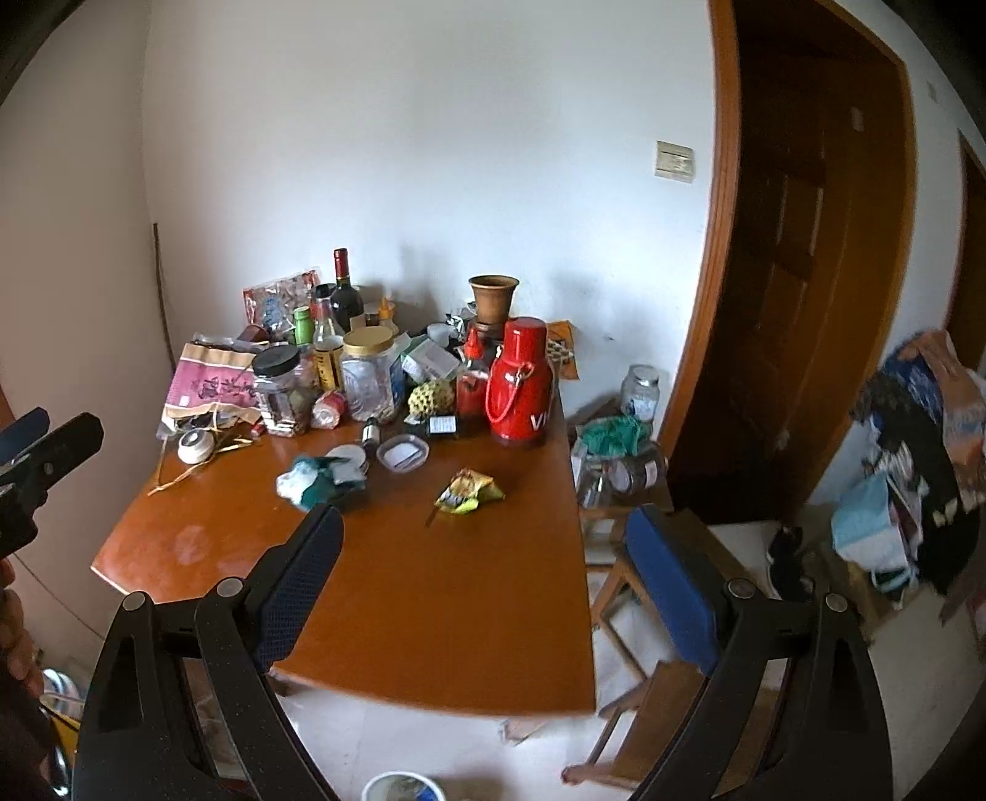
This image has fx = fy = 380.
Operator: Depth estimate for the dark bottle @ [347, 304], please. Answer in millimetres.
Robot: 662 mm
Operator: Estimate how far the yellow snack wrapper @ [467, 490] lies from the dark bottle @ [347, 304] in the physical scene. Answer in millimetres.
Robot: 418 mm
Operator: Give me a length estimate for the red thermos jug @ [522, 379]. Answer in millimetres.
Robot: 196 mm
